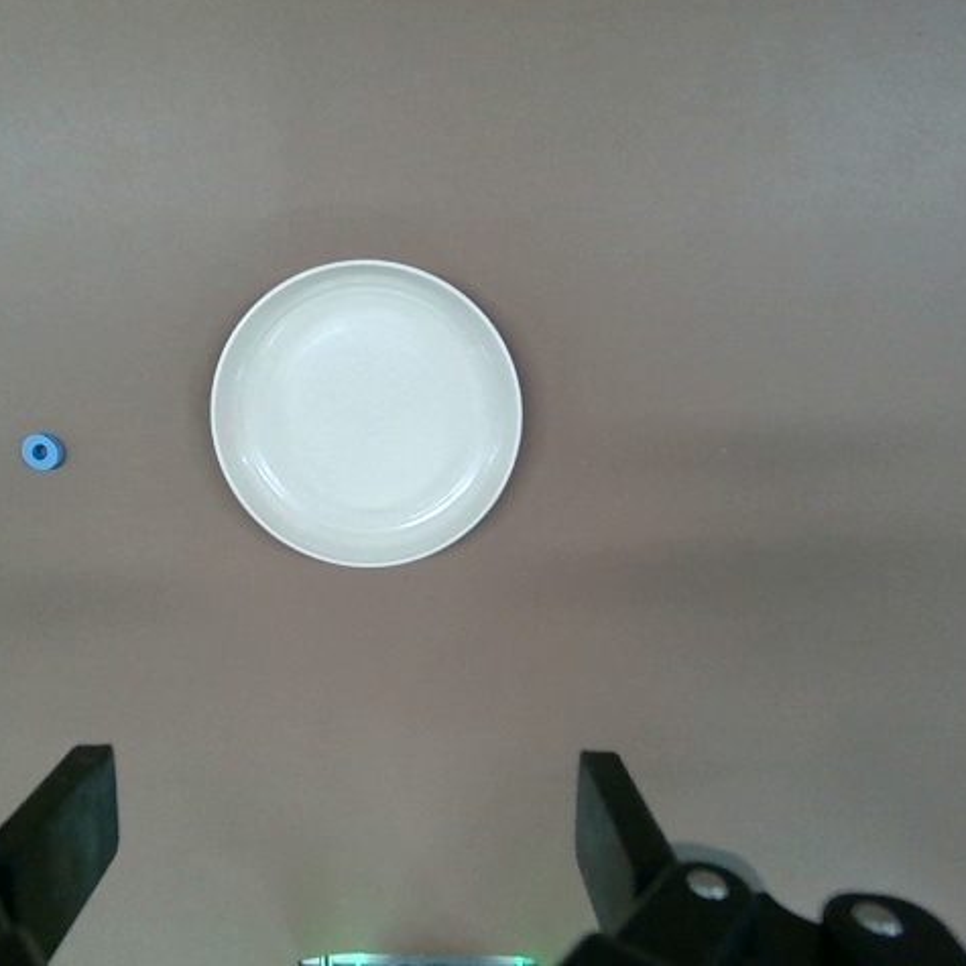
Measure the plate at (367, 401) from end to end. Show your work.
Physical size ≈ 19.7 cm
Endpoints: (212, 413), (521, 413)
Size in pixels = 521 − 212 = 309 px
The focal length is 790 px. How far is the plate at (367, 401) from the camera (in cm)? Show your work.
Depth = focal length × physical size / size in pixels = 790 × 19.7 / 309 = 50.4 cm
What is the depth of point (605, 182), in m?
0.48
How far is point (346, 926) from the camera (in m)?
0.64
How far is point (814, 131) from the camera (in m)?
0.47
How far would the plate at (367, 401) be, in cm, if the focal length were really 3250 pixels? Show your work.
Depth = focal length × physical size / size in pixels = 3250 × 19.7 / 309 = 207.2 cm
